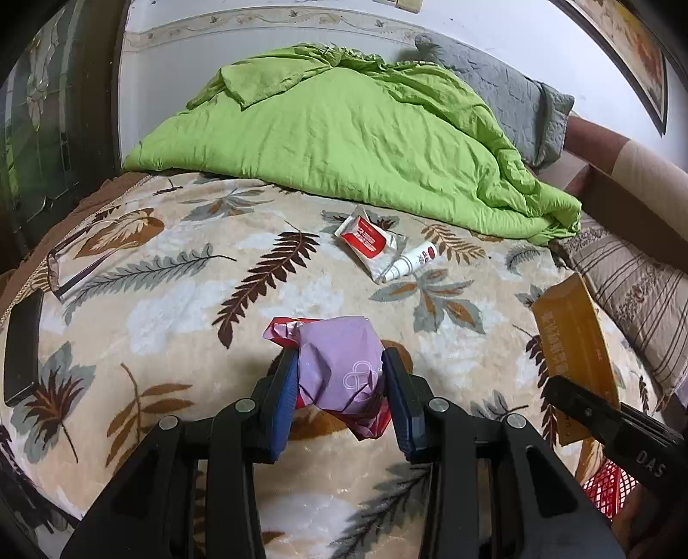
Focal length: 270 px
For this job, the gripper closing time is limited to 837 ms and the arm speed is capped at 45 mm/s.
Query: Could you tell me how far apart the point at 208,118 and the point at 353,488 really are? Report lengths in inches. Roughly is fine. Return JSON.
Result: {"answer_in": 27}
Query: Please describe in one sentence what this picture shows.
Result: A black gripper holds a crumpled wrapper above a bed with a leaf-patterned cover, on which lie a few small items, with a bright green quilt and pillows towards the back.
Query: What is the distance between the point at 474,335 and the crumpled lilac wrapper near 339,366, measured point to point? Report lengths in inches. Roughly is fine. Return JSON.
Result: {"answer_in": 10}
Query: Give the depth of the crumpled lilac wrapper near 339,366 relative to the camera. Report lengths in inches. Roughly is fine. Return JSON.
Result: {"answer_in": 4}
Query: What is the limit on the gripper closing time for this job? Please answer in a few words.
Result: 837 ms
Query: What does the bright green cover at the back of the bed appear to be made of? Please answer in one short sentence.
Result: It appears to be made of fabric.
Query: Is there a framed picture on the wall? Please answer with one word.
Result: Yes
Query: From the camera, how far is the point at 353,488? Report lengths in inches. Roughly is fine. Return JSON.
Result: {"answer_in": 6}
